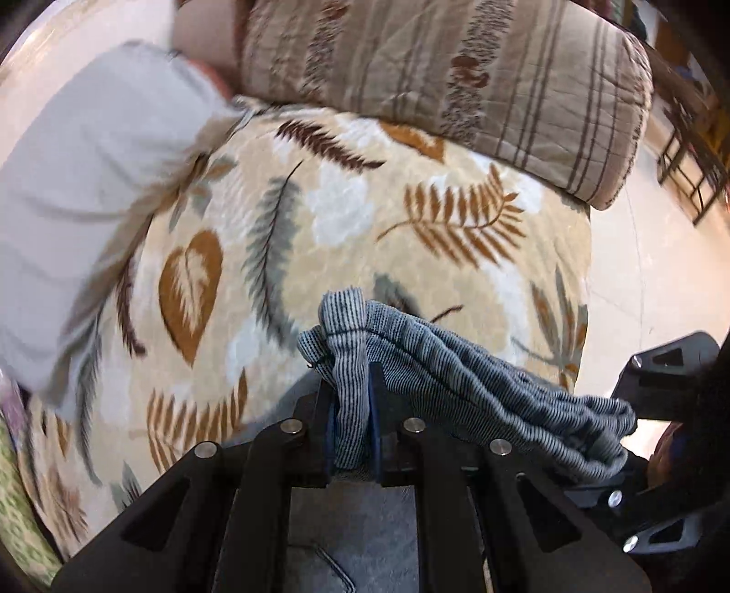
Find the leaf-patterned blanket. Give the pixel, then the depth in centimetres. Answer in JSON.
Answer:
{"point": [346, 214], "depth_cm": 30.4}
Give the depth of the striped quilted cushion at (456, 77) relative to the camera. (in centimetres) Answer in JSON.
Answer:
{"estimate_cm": 27.3}
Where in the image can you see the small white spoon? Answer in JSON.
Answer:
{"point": null}
